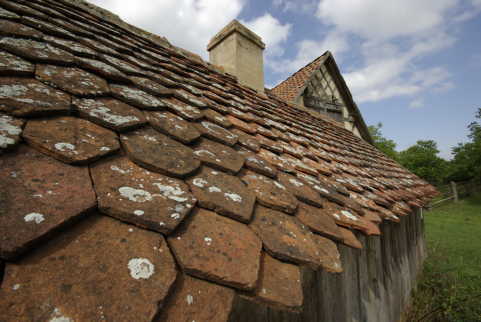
I'd like the distance from the camera to the chimney cap. I need it in meters.
4.35 metres
What depth does the camera see the stone chimney at (meters)?
4.47 metres
How far from the camera would you say the spot at (37, 204) is (meters)?
1.31 metres
What depth would a depth sensor at the camera report for the spot at (97, 263) (meters)?
1.29 metres
Along the viewing direction, how far away is the spot at (43, 241) (meters)?
1.27 metres
